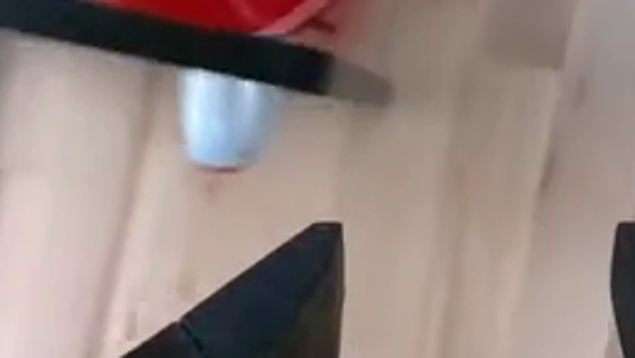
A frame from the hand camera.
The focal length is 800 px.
> Find the distance between the spot at (239, 185) and the camera. A rough figure will do. Tell me briefly.
It's roughly 37 centimeters from the lens.
> Find the distance between the spot at (35, 239) and the camera. A rough figure will do. Tell me briefly.
It's roughly 39 centimeters from the lens.
> Find the distance between the spot at (413, 219) and the camera. A rough figure will do. Tell me briefly.
It's roughly 36 centimeters from the lens.
> Find the distance between the spot at (604, 322) and the camera. A rough figure will do. Tell me briefly.
It's roughly 34 centimeters from the lens.
> Find the distance between the spot at (398, 246) and the camera. A rough figure will do. Tell me briefly.
It's roughly 36 centimeters from the lens.
> Find the distance between the spot at (427, 290) and the camera. A rough figure will do. Tell me briefly.
It's roughly 36 centimeters from the lens.
> How far does the camera sit from the spot at (422, 207)? A rough figure will do. Tell me briefly.
I'd say 36 centimeters.
> Measure the straight-line distance from the spot at (239, 185) to the spot at (413, 219). A rough figure will do. Tell me briefly.
Best guess: 8 centimeters.
